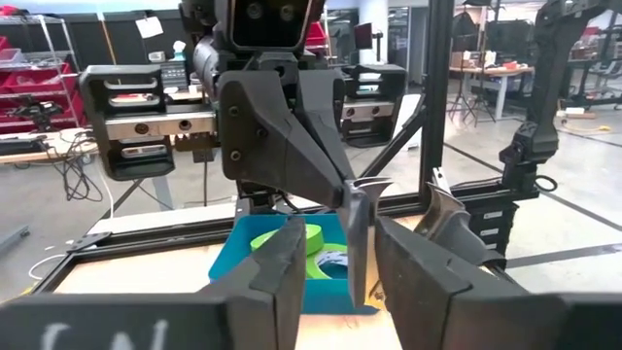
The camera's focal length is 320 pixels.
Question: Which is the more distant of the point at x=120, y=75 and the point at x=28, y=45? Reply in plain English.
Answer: I think the point at x=28, y=45.

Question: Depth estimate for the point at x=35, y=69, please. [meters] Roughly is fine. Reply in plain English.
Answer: 3.4 m.

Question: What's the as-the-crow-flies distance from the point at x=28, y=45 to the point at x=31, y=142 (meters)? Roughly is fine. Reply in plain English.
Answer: Roughly 2.8 m.

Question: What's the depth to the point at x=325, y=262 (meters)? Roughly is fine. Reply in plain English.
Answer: Roughly 0.5 m.

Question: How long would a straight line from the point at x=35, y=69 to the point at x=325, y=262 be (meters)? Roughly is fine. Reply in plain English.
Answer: I get 4.4 m.

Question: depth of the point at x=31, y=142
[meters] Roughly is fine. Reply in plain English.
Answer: It's roughly 1.7 m from the lens.

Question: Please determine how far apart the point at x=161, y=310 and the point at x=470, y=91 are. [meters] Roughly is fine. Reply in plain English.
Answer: The distance is about 4.9 m.

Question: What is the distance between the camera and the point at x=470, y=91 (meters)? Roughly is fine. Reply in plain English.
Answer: About 4.3 m.

